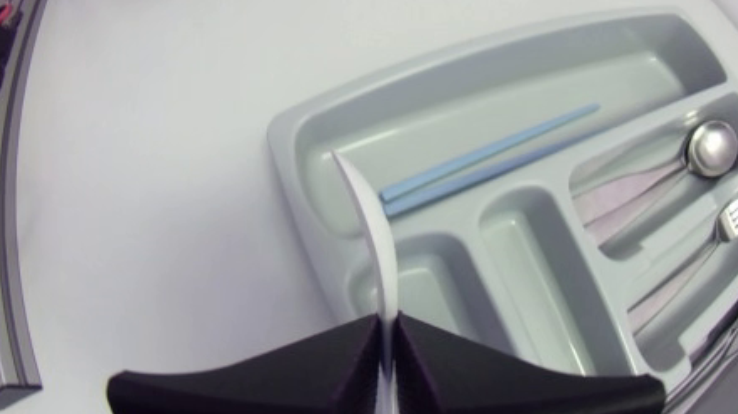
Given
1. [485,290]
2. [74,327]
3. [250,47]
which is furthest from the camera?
[250,47]

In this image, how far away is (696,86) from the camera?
0.227m

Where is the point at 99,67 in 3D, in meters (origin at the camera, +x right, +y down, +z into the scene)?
(-0.249, -0.130, 0.270)

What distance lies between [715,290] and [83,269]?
0.435m

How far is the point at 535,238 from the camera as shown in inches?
7.43

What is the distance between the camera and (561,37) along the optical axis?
210mm

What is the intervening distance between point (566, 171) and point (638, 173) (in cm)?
9.9

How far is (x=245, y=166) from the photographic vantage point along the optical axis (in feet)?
0.748

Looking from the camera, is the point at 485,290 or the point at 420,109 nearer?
the point at 485,290

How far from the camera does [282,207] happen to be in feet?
0.716

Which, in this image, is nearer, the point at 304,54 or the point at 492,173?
the point at 492,173

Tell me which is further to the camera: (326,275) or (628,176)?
(628,176)

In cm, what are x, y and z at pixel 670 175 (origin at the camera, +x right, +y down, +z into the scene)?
(22.0, -2.6, 21.6)

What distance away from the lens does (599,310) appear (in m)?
0.155

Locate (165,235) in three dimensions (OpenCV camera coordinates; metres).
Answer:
(-0.127, 0.017, 0.214)

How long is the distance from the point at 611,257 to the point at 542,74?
14.0cm

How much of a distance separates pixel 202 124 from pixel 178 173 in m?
0.038

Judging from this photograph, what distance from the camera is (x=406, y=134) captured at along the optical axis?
0.230m

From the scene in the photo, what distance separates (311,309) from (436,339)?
5.19 inches

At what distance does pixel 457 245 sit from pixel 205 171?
16.1cm

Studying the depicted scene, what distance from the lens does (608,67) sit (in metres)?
0.252

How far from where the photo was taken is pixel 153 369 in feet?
0.608

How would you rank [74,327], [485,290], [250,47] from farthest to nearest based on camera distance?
[250,47], [74,327], [485,290]
